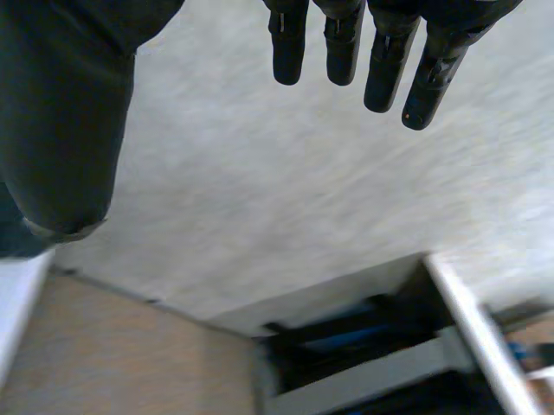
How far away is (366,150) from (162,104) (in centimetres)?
43.0

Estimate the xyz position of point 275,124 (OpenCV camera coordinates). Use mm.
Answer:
(3, -160, 677)

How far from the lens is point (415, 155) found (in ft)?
2.533

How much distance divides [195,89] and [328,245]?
58.8 centimetres

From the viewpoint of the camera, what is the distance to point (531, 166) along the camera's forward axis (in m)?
0.836

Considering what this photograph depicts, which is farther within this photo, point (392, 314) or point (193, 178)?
point (392, 314)

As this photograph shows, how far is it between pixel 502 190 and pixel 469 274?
0.440 metres

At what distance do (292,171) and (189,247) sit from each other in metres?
0.368

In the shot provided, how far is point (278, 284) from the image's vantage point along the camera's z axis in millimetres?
1122

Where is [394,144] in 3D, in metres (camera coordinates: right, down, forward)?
(0.263, -0.131, 0.744)

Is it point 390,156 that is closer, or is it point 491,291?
point 390,156

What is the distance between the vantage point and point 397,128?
713mm

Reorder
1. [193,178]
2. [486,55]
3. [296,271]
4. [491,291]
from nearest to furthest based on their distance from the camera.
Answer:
1. [486,55]
2. [193,178]
3. [296,271]
4. [491,291]

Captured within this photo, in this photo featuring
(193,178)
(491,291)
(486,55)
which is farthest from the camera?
(491,291)

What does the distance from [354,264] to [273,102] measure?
25.19 inches

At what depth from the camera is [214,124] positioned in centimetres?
66.1

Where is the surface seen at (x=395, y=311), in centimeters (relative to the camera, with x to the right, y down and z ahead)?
(46.3, 41.0, 129.9)

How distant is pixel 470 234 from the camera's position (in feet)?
3.389

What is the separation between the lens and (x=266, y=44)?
22.16 inches

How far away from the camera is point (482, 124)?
28.57 inches

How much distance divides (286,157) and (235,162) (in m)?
0.112

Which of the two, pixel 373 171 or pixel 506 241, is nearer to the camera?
pixel 373 171

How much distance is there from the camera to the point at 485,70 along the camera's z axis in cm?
63.4
